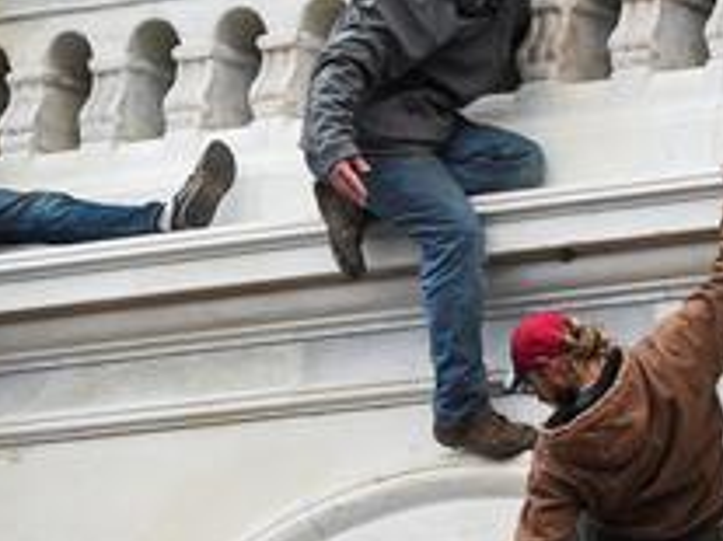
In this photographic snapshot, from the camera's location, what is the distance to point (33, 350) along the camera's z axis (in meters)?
22.1

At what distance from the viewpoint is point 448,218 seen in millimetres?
20788

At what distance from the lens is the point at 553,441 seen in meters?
20.0

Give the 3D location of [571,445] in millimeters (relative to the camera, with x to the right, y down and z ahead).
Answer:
(582, 485, 19970)

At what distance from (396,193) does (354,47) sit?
44 centimetres

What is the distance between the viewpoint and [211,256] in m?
21.5

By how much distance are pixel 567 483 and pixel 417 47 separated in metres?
1.60

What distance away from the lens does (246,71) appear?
22250 mm

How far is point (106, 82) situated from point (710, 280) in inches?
116

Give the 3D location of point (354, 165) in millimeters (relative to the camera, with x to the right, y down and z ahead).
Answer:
(-20, -303, 20845)

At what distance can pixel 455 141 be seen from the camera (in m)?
21.2

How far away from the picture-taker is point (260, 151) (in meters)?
21.9

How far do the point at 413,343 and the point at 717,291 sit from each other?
1.52 metres

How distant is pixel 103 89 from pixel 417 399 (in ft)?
5.70

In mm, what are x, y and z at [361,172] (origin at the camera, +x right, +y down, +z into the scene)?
(0, -284, 20875)

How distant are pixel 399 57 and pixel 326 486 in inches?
54.3

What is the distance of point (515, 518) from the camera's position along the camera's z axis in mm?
21017

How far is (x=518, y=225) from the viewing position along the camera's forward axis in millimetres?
20861
